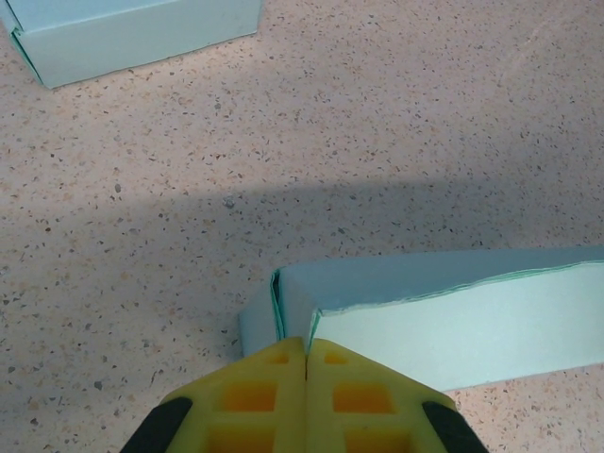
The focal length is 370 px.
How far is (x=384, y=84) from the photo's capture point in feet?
0.961

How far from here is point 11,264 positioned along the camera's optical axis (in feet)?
0.605

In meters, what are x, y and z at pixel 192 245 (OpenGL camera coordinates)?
(-0.062, -0.011, -0.210)

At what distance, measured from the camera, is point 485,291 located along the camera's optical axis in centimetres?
11.1

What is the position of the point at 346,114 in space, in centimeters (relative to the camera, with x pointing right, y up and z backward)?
(3.3, 8.2, -27.2)

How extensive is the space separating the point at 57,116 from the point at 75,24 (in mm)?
54

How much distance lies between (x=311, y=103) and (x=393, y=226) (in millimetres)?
107

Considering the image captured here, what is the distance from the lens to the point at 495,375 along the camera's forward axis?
121mm

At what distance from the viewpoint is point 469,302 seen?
0.364ft

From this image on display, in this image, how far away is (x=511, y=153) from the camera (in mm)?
299

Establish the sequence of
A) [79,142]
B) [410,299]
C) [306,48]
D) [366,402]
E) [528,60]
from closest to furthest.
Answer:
1. [366,402]
2. [410,299]
3. [79,142]
4. [306,48]
5. [528,60]

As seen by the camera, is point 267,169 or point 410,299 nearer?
point 410,299

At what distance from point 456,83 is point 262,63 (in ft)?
0.549

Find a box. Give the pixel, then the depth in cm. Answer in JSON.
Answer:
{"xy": [444, 303], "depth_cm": 10.8}

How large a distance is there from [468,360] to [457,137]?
0.720ft

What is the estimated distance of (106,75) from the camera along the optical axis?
23.6 cm

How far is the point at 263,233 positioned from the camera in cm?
22.3

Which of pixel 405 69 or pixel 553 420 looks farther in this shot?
pixel 405 69
